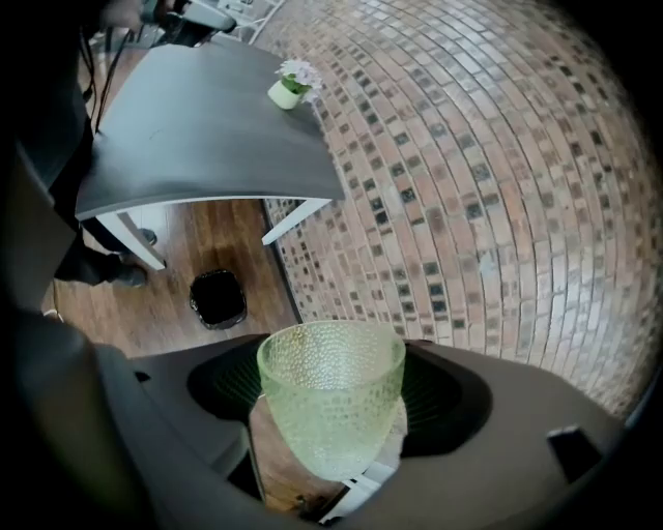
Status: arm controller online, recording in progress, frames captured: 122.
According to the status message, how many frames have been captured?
The status message reports that 122 frames have been captured.
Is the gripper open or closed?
Open, around the green vessel.
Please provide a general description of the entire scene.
The photo is a wide-angle view of a room with a wood-look floor and a wall covered in small pinkish, tan and dark bricks or tiles. A grey-topped table with white legs holds potted pale flowers, and a small black bin stands on the floor nearby. In the foreground, a translucent pale green vessel is at the gripper, and part of a person in dark clothing is visible at the left.
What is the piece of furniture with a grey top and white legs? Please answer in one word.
Table
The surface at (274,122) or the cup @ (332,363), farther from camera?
The surface at (274,122), it's more distant.
